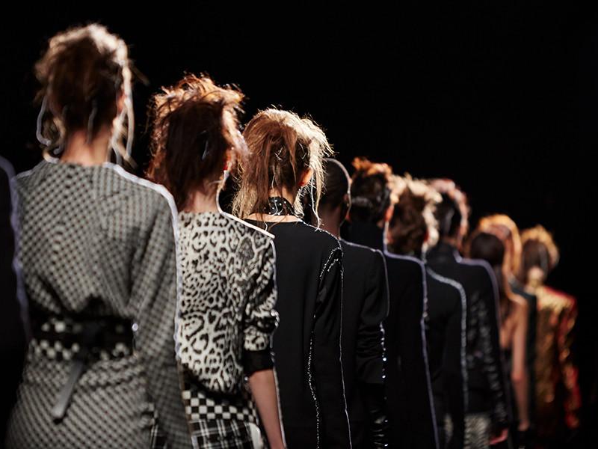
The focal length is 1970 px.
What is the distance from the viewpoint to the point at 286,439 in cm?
634

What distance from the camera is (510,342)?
1332 cm

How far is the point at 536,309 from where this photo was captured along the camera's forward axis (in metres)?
13.5

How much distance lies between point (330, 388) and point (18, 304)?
2.81m

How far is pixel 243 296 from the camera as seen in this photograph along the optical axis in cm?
525

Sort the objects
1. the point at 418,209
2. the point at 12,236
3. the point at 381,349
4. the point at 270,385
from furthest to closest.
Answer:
the point at 418,209
the point at 381,349
the point at 270,385
the point at 12,236

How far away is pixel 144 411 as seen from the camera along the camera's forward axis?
433 centimetres

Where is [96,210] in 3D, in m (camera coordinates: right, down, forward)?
(-0.45, -0.03, 4.37)

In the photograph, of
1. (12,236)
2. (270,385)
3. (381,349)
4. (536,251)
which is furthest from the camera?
(536,251)

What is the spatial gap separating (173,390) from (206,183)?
1132 millimetres

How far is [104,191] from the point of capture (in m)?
4.39

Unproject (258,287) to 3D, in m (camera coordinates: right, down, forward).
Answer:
(-0.11, 0.17, 5.31)

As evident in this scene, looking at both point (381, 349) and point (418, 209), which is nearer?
point (381, 349)

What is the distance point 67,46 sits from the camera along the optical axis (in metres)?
4.49

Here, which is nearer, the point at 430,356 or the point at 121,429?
the point at 121,429

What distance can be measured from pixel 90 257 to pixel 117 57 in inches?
20.4

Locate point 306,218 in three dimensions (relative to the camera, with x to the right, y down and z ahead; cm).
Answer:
(3, -2, 732)

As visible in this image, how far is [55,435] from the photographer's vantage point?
4.20 metres

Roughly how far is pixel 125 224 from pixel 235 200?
249 centimetres

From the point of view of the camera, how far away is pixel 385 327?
8220mm

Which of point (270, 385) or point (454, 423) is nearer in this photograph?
point (270, 385)

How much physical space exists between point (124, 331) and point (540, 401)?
34.6 ft

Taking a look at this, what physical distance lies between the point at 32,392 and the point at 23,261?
11.8 inches
